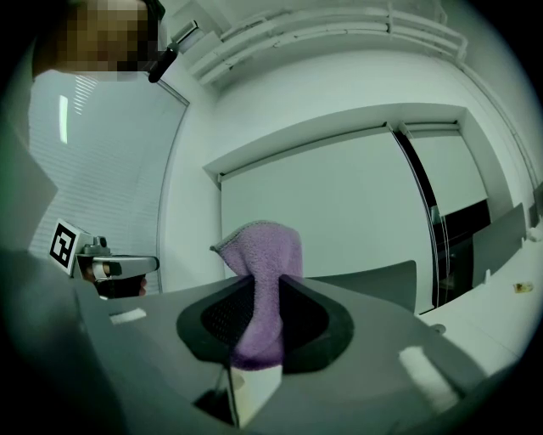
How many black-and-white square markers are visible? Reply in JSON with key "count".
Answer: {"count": 1}
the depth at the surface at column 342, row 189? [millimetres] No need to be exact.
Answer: 634
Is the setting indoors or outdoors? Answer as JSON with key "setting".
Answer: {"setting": "indoors"}
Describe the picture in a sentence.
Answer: A wide-angle gripper view shows a purple cloth held between dark jaws in a pale room, with a person partly visible at the upper left.
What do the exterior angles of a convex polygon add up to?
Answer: Taking one at each vertex, they add up to 360 degrees.
